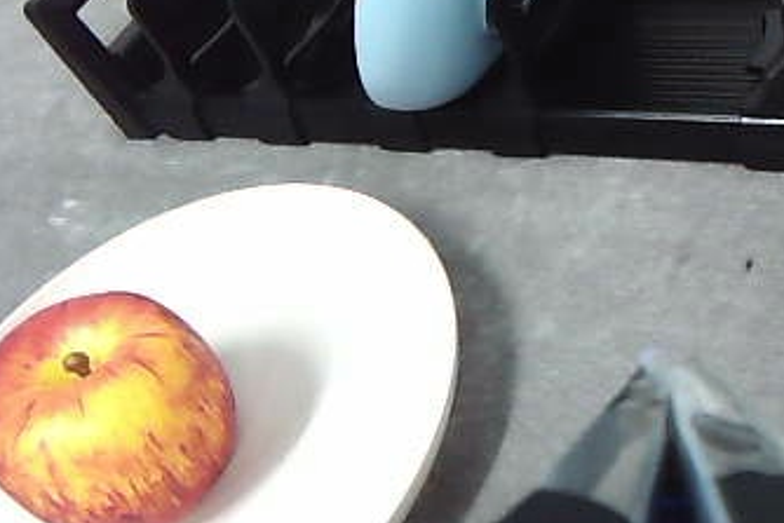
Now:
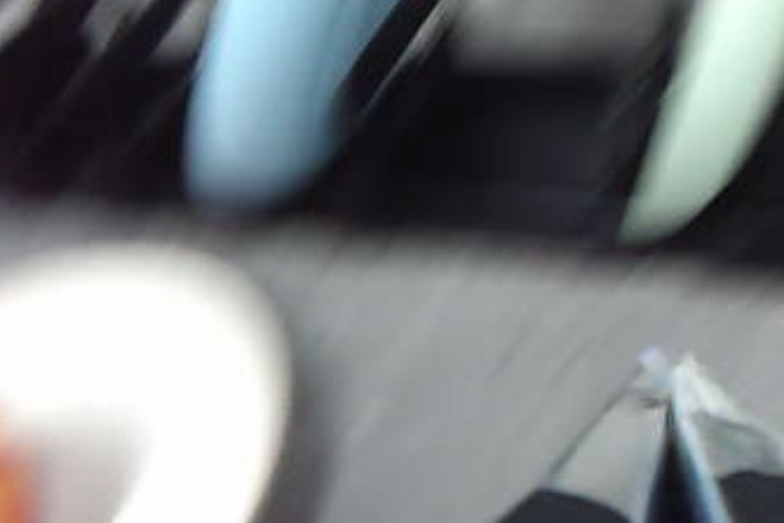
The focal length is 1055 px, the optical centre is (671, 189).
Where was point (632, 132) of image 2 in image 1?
out of view
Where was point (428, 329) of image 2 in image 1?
[591, 243]
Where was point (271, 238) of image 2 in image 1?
[430, 153]
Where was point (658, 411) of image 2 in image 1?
on the gripper
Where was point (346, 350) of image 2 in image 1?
[511, 266]
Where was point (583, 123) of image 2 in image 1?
[738, 19]
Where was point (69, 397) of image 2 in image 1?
[251, 317]
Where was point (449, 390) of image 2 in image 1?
[617, 305]
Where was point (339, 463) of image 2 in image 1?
[512, 380]
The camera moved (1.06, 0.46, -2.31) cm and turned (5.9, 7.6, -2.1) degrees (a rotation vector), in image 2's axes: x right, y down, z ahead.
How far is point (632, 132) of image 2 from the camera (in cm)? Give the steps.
Match in image 1: out of view, so can't triangulate
Depth by eye ≈ 38.3 cm
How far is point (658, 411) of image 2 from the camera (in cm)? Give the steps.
Match in image 1: it moves with the camera, so can't triangulate
Depth by eye ≈ 11.3 cm
